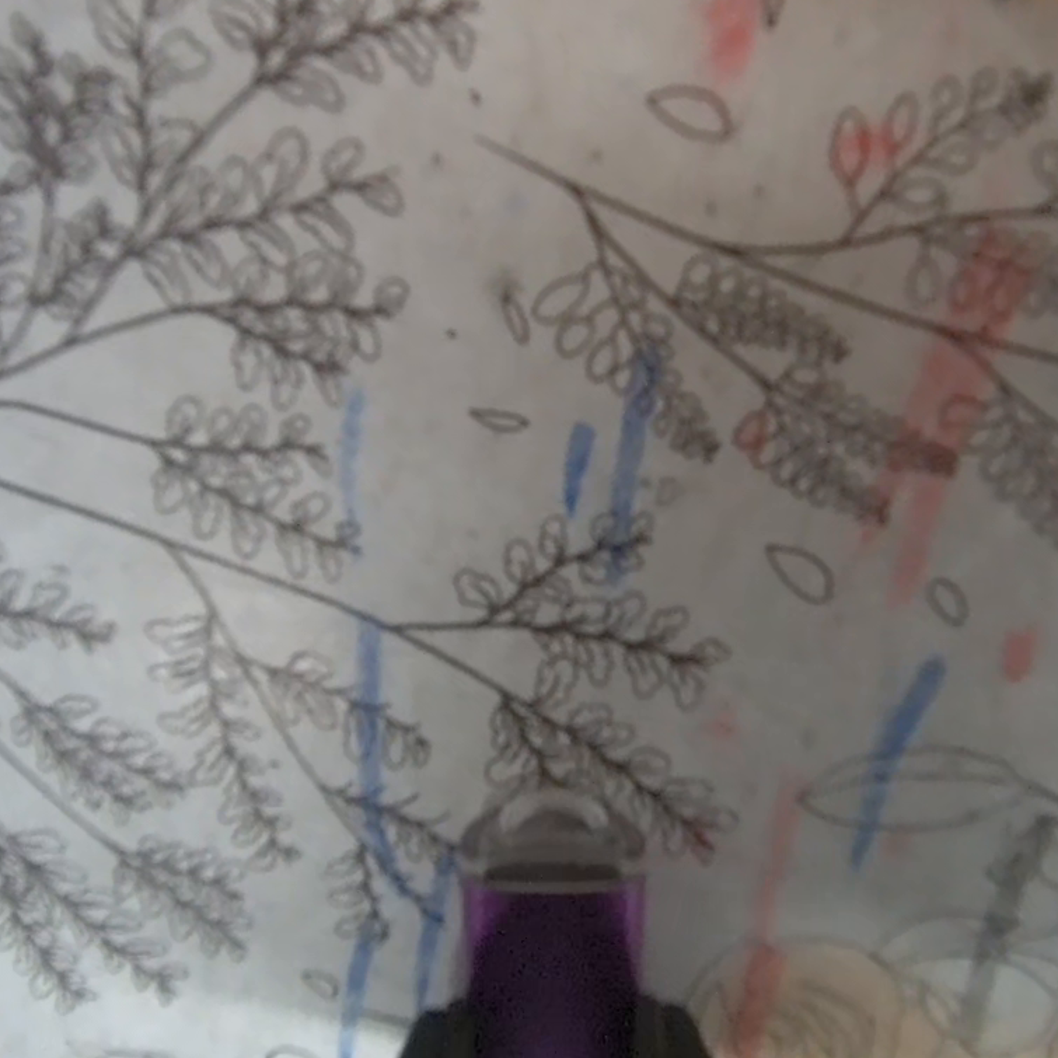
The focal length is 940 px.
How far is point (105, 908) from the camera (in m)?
0.098
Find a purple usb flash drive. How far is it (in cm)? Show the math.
Position in the image: (550, 855)
Endpoints: (474, 1032), (629, 1032)
Apparent size = 629 - 474 = 155 px
Physical size ≈ 1.5 cm
Distance from the camera = focal length * physical size / apparent size = 940 * 1.5 / 155 = 9.1 cm
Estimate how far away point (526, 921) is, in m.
0.089
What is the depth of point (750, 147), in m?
0.073
